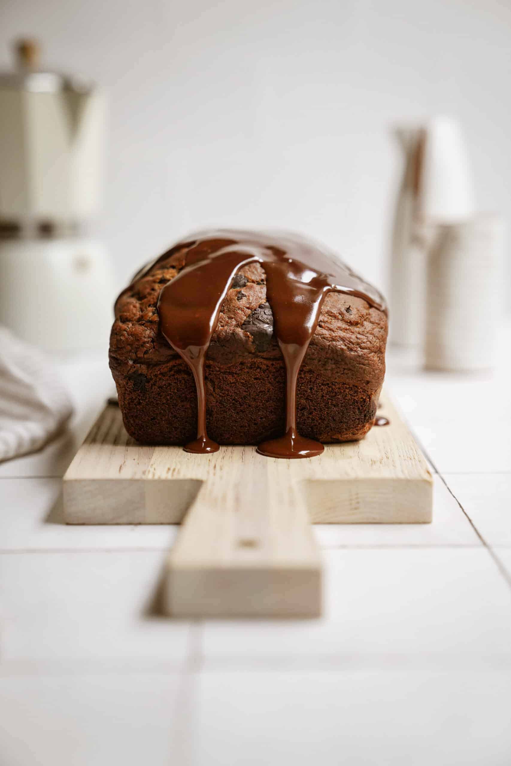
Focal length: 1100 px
The estimated width of the loaf of bread near <245, 361> is 0.117 metres.
In this image, the depth of the loaf of bread near <245, 361> is roughly 0.463 metres.
The camera sees the wooden cutting board near <247, 509> at a depth of 0.406 metres.
